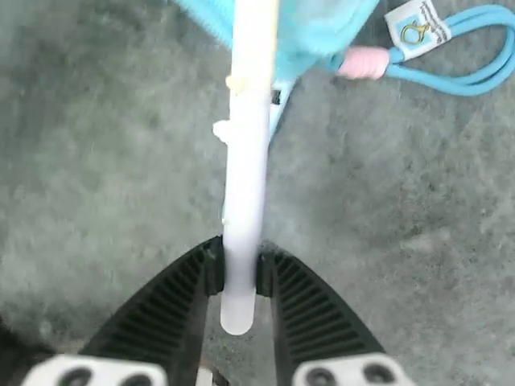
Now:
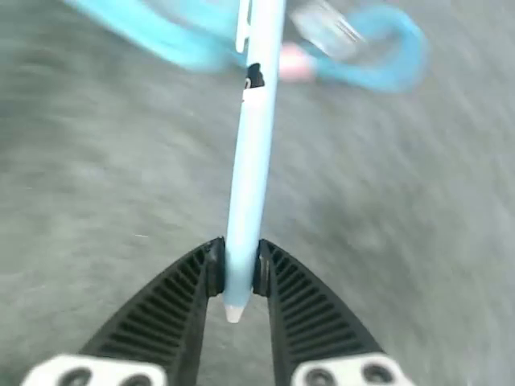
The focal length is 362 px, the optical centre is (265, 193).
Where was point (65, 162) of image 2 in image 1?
[130, 124]
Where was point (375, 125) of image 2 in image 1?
[460, 131]
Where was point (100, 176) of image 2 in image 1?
[162, 143]
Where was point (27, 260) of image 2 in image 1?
[85, 213]
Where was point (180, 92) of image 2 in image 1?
hidden
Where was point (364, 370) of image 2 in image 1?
on the gripper
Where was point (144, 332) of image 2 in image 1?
on the gripper
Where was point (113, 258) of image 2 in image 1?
[166, 225]
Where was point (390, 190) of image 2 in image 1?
[457, 203]
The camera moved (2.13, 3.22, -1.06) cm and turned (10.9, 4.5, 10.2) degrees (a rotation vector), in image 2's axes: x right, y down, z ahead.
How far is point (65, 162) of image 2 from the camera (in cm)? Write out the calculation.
In image 1: (130, 124)
Lens distortion: small
Without the rotation = (130, 124) rotated by (-10.9, -4.5, -10.2) degrees = (94, 220)
Shift in y = 220 - 162 = 58 px
Pixels from centre = 220 - 193 = 27 px
Depth = (focal length * move down - pixels from centre * move ahead) / shift = (362 * 3.22 - 27 * (-1.06)) / 58 = (1165.64 - (-28.62)) / 58 = 1194.26 / 58 = 20.6 cm
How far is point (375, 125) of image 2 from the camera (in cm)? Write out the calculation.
In image 1: (460, 131)
Lens distortion: small
Without the rotation = (460, 131) rotated by (-10.9, -4.5, -10.2) degrees = (414, 172)
Shift in y = 172 - 125 = 47 px
Pixels from centre = 172 - 193 = -21 px
Depth = (focal length * move down - pixels from centre * move ahead) / shift = (362 * 3.22 - (-21) * (-1.06)) / 47 = (1165.64 - 22.26) / 47 = 1143.38 / 47 = 24.3 cm
